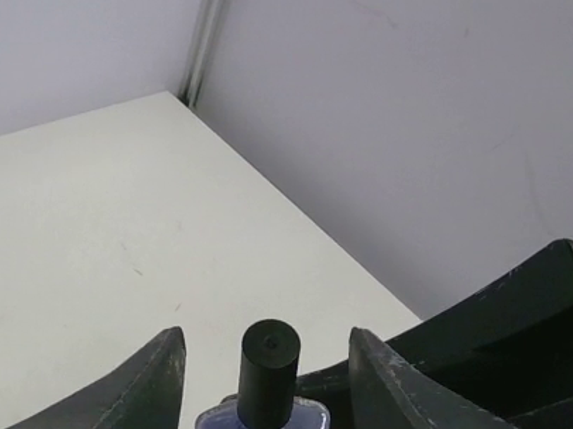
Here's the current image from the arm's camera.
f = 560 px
Query: What distance lies between the small purple bottle and the tips of the gripper?
1: 2.6 centimetres
2: 9.1 centimetres
3: 1.4 centimetres
4: 4.8 centimetres
Result: 1
Query: In 3D, how far are the fingertips from the black cap?
Result: 1.4 centimetres
